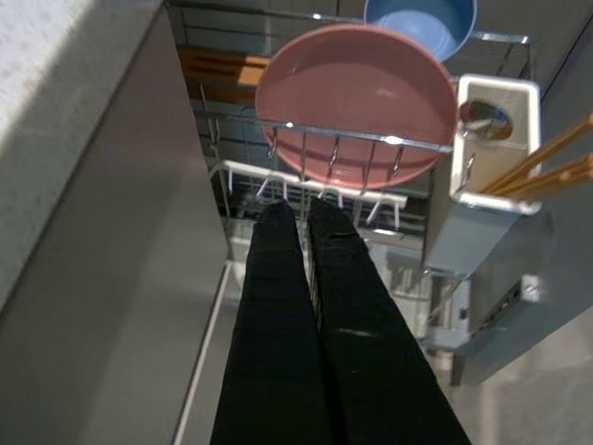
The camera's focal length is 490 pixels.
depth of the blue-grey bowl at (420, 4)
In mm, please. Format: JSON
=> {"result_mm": 567}
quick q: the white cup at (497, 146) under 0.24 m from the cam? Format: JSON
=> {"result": false}
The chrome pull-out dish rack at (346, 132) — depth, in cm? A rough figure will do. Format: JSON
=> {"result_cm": 52}
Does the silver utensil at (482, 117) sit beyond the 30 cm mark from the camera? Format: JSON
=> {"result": true}
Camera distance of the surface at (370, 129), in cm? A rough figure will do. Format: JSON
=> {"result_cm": 52}
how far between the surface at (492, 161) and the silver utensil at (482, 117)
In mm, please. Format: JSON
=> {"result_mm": 46}
